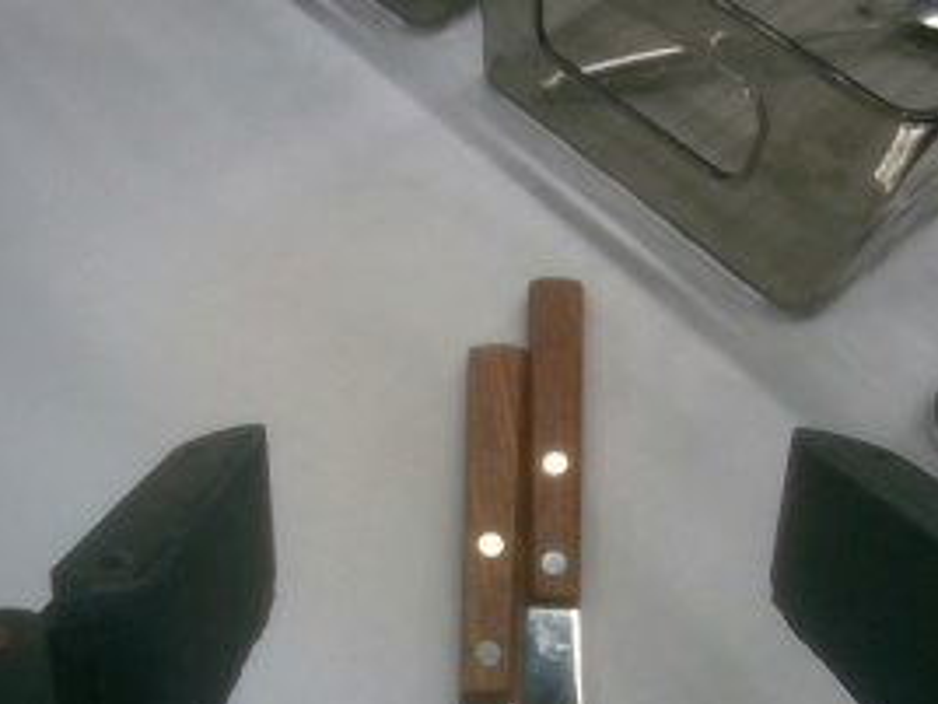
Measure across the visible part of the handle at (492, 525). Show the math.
True size ≈ 9.4 cm
Edges: (488, 702), (498, 349)
Size in pixels = √((498 − 488)² + (702 − 349)²) = 353 px
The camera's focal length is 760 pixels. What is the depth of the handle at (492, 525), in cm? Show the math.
Distance = focal length × true size / size in pixels = 760 × 9.4 / 353 = 20.2 cm
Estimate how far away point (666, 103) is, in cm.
26.9
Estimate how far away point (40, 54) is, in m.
0.302
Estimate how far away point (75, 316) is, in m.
0.242
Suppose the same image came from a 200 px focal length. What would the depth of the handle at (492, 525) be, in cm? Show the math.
Distance = focal length × true size / size in pixels = 200 × 9.4 / 353 = 5.3 cm
